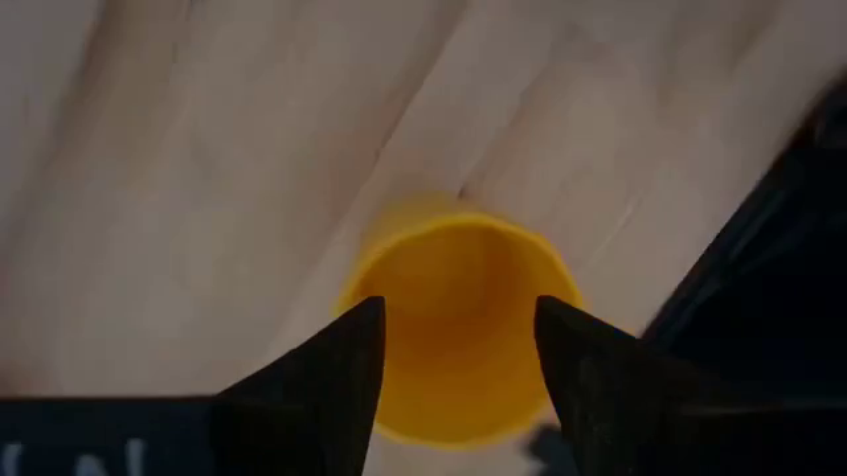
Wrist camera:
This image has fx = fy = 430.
How far is the fingertip position from the orange mug seen at (455, 324) in centimeters? Tell me briefly.
Answer:
I'd put it at 12.7 centimeters.
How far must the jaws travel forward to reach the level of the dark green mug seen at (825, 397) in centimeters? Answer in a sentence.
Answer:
No dark green mug in view, so I can't say.
